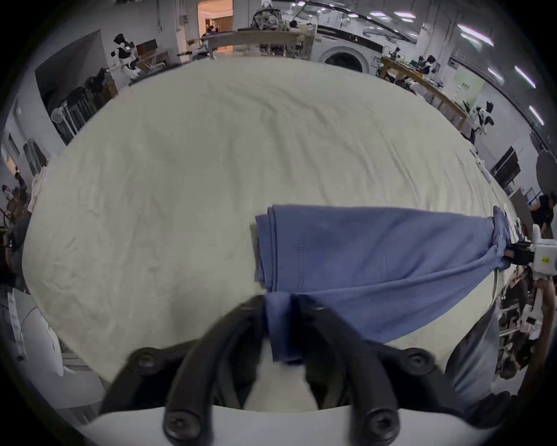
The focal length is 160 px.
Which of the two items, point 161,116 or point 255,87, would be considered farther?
point 255,87

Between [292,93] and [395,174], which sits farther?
[292,93]

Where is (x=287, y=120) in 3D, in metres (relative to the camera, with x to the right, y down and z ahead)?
(0.014, -0.161, 0.225)

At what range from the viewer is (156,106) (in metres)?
0.226

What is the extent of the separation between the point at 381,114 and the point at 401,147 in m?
0.133

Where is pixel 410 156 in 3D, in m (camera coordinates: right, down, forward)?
(0.252, -0.129, 0.234)

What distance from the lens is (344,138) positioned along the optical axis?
22.1 cm

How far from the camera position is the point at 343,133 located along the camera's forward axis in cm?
22.9

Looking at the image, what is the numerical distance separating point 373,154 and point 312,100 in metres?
0.175

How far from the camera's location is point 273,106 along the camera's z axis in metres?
0.241

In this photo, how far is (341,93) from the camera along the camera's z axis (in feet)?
1.062

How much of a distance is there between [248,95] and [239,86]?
0.066m

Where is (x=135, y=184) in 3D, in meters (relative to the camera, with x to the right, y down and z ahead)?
(-0.188, -0.051, 0.159)

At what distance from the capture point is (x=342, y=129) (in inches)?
9.14

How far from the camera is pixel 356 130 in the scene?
9.43 inches

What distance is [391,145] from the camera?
0.237 m

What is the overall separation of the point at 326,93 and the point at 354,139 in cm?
19.3

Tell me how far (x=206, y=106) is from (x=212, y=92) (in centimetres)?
7.2

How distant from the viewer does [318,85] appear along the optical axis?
32.7 cm

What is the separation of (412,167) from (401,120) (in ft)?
0.734
